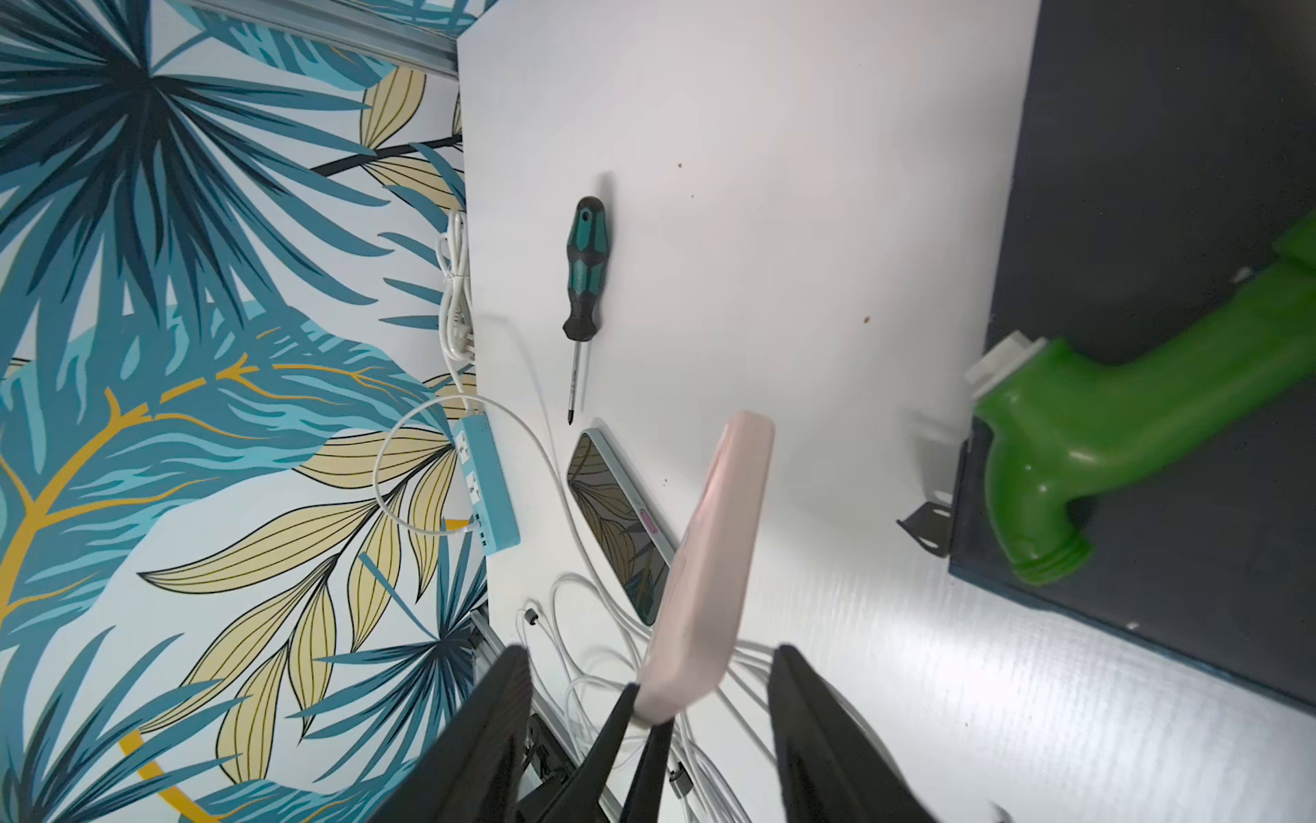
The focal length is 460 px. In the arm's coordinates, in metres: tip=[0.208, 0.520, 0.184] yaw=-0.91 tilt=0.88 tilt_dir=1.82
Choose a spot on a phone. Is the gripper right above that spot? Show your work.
Phone: pixel (637, 550)
Spot straight below the gripper: (931, 488)
Error right in the image ≈ -0.196 m
Error up in the image ≈ -0.094 m
Image right, in the arm's axes = (cos(yaw), sin(yaw)) = (cos(-0.91), sin(-0.91)) = (0.614, -0.790)
Image up, in the arm's axes = (-sin(yaw), cos(yaw)) = (0.790, 0.614)
Move = error right * image right + error up * image up = -0.196 * (0.614, -0.790) + (-0.094) * (0.790, 0.614) = (-0.195, 0.097) m
Goal = tip + move = (0.208, 0.520) + (-0.195, 0.097) = (0.013, 0.617) m
Distance to move = sqrt((-0.195)^2 + 0.097^2) = 0.218 m
Lined up (within 0.02 m)? 0.218 >= 0.02, so no
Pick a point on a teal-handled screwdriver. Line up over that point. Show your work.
Teal-handled screwdriver: pixel (587, 244)
Spot straight below the gripper: (931, 488)
Error right in the image ≈ -0.226 m
Error up in the image ≈ 0.121 m
Image right, in the arm's axes = (cos(yaw), sin(yaw)) = (cos(-0.91), sin(-0.91)) = (0.614, -0.790)
Image up, in the arm's axes = (-sin(yaw), cos(yaw)) = (0.790, 0.614)
Move = error right * image right + error up * image up = -0.226 * (0.614, -0.790) + 0.121 * (0.790, 0.614) = (-0.043, 0.253) m
Goal = tip + move = (0.208, 0.520) + (-0.043, 0.253) = (0.165, 0.773) m
Distance to move = sqrt((-0.043)^2 + 0.253^2) = 0.257 m
Already lined up (within 0.02 m)? 0.257 >= 0.02, so no
